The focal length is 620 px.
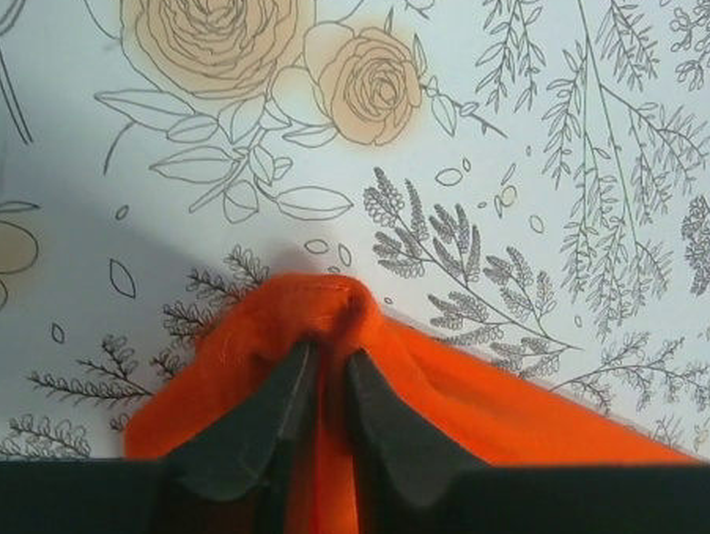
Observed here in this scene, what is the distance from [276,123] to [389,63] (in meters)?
0.032

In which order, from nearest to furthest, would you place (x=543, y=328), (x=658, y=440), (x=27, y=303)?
(x=27, y=303), (x=543, y=328), (x=658, y=440)

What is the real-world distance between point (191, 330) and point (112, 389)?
0.073 ft

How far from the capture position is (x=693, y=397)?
0.911 ft

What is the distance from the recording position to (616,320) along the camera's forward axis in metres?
0.228

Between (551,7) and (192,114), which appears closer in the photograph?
(192,114)

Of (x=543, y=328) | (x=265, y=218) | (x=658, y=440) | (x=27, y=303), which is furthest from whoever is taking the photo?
(x=658, y=440)

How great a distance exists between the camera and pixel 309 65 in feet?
0.452

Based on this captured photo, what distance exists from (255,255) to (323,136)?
0.032m

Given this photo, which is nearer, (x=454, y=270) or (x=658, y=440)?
(x=454, y=270)

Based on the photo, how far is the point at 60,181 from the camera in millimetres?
119

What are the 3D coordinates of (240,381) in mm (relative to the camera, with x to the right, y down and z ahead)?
(-27, 27, 144)

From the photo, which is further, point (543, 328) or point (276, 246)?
point (543, 328)

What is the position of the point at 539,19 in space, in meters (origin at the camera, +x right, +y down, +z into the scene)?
(0.049, -0.065, 0.166)

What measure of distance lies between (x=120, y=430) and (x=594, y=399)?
176 mm

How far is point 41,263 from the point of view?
123 millimetres

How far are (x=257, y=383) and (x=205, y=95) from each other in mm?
66

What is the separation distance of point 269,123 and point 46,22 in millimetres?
48

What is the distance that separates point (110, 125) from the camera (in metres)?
0.121

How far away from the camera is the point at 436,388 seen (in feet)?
0.601

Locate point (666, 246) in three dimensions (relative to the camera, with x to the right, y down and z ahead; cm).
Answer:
(11.4, -0.7, 22.8)

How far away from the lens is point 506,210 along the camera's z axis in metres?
0.182

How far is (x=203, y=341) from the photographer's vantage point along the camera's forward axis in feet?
0.480
